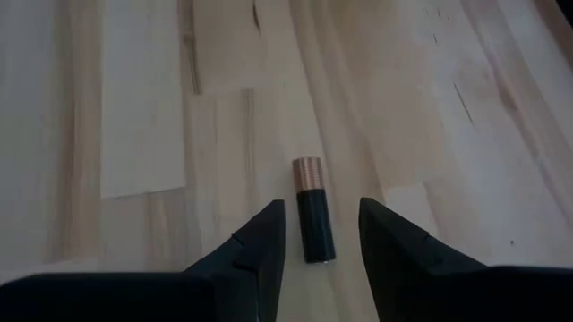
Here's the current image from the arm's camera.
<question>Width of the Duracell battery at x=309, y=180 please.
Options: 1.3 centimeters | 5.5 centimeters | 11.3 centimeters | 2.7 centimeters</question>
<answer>1.3 centimeters</answer>
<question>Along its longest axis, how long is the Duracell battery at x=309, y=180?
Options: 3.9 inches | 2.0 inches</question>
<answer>2.0 inches</answer>
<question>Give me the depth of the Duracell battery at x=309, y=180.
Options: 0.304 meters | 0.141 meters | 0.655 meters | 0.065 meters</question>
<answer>0.141 meters</answer>
